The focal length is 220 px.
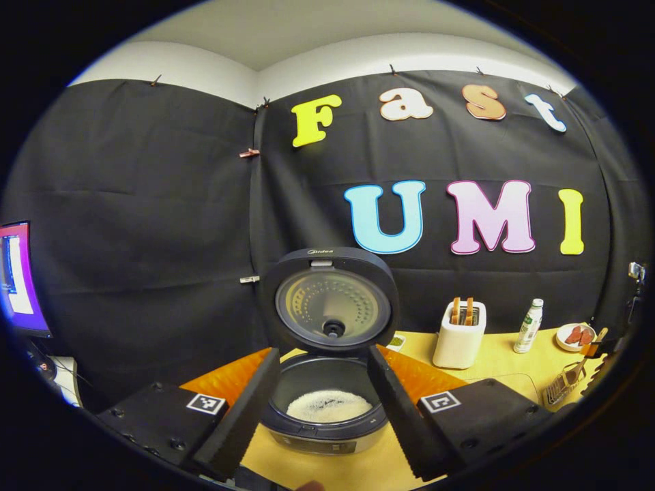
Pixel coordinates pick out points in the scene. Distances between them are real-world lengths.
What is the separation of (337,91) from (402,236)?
2.928ft

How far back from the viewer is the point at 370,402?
328 millimetres

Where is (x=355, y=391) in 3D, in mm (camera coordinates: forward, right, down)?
(368, 62, 358)

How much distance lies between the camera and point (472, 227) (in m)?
0.677

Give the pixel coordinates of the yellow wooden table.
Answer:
(500,372)

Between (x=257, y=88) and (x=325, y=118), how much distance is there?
73.0 cm

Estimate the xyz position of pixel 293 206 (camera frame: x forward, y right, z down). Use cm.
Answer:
(97.4, -15.7, -20.4)

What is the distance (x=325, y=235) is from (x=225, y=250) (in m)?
0.470

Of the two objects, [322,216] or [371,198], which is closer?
[371,198]

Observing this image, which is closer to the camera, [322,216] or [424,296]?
[424,296]

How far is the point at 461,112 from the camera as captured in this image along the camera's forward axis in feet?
2.051

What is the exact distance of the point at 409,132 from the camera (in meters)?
0.753

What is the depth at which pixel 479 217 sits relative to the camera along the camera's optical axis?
0.659 metres

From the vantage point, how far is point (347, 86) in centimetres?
82.9

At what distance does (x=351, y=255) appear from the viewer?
12.11 inches

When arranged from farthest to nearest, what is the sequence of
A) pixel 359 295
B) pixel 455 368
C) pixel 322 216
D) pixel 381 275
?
pixel 322 216, pixel 455 368, pixel 359 295, pixel 381 275

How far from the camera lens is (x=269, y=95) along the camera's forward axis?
1.019 metres

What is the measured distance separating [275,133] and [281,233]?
0.622 m
